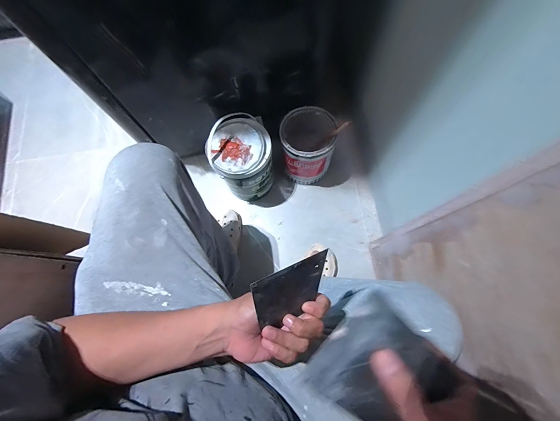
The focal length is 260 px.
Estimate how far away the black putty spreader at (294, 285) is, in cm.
29.7
